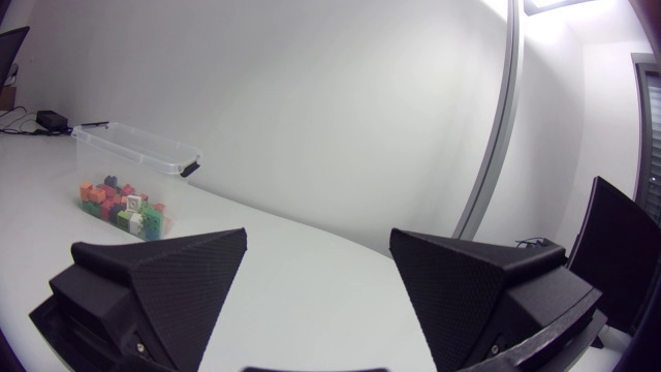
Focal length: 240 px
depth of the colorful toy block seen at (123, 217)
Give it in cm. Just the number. 33.4
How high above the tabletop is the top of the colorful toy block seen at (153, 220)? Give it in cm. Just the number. 7.3
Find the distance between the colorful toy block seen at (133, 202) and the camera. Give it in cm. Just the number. 33.1
